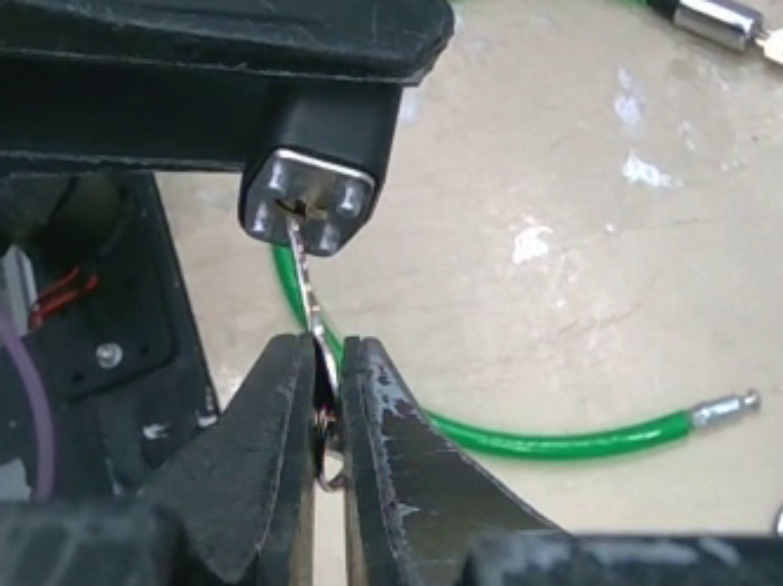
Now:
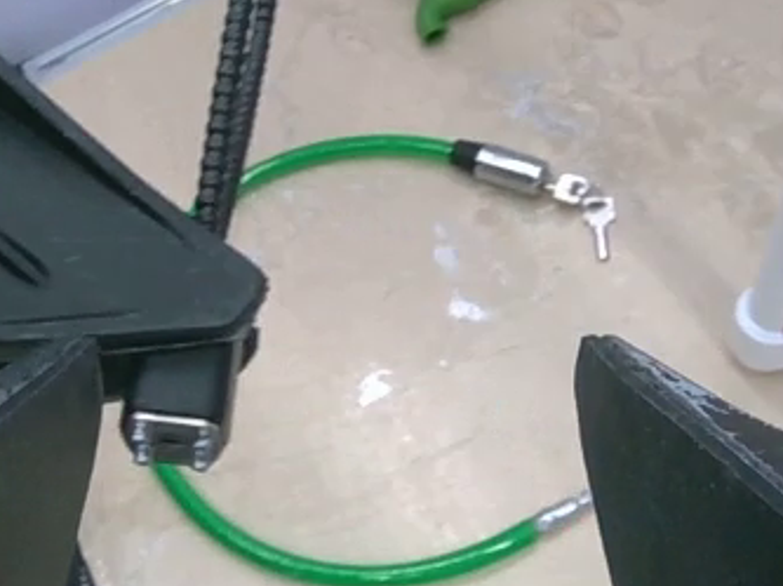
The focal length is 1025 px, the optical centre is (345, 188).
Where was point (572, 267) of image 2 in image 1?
[773, 138]
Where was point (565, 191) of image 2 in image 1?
[778, 50]
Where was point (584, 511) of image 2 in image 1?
[747, 412]
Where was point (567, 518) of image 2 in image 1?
[727, 417]
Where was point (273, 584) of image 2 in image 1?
hidden
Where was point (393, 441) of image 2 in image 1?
[545, 305]
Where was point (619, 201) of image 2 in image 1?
out of view
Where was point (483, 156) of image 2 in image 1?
out of view
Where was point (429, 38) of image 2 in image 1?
out of view
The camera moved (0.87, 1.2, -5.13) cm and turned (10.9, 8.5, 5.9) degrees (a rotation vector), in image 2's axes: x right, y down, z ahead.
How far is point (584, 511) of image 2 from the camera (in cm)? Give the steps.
In image 1: (747, 412)
Lens distortion: small
With the camera's turn undone = (747, 412) rotated by (-10.9, -8.5, -5.9) degrees = (628, 575)
Shift in y = 575 - 511 = 64 px
Pixels from centre = 575 - 188 = 387 px
Depth = (focal length × move down - pixels from centre × move ahead) / shift = (1025 × 1.2 - 387 × (-5.13)) / 64 = (1230 - (-1985.31)) / 64 = 3215.31 / 64 = 50.2 cm
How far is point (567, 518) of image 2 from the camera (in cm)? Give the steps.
In image 1: (727, 417)
Lens distortion: small
With the camera's turn undone = (727, 417) rotated by (-10.9, -8.5, -5.9) degrees = (610, 583)
Shift in y = 583 - 518 = 65 px
Pixels from centre = 583 - 188 = 395 px
Depth = (focal length × move down - pixels from centre × move ahead) / shift = (1025 × 1.2 - 395 × (-5.13)) / 65 = (1230 - (-2026.35)) / 65 = 3256.35 / 65 = 50.1 cm
